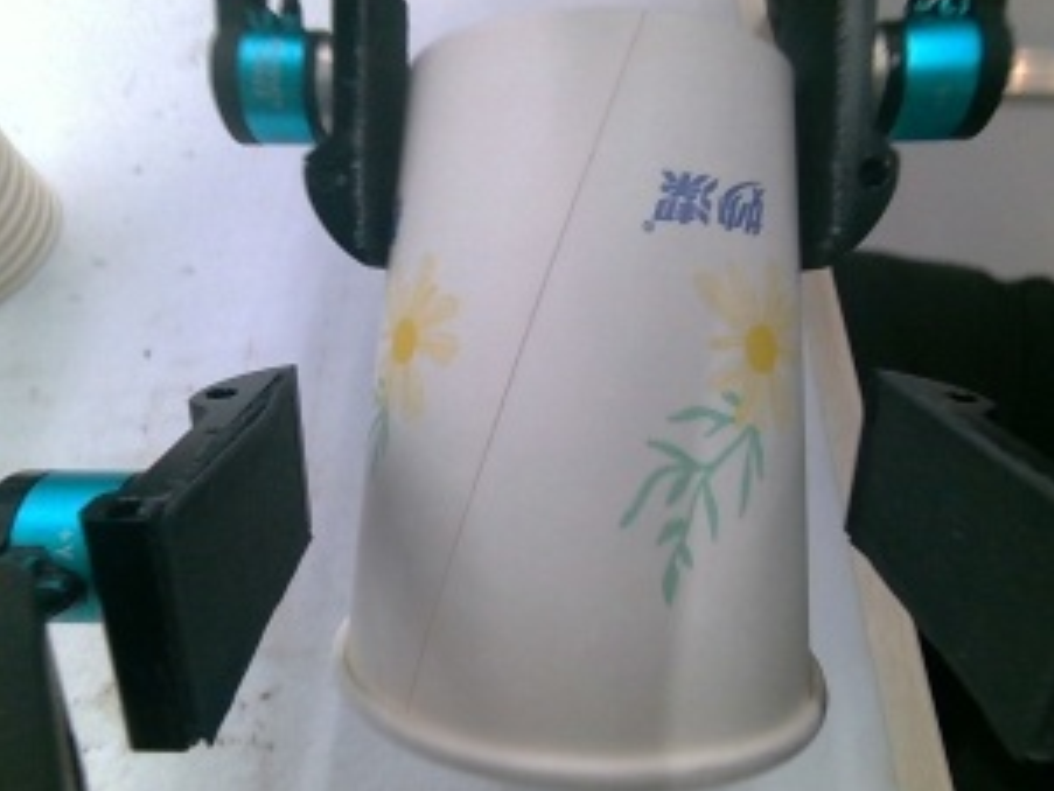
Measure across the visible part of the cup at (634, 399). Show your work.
Real size ≈ 5.4 cm
Edge pixels: (379, 399), (800, 399)
Apparent size = 800 − 379 = 421 px
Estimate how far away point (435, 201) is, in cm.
9.9
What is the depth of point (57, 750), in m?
0.047
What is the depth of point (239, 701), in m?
0.184
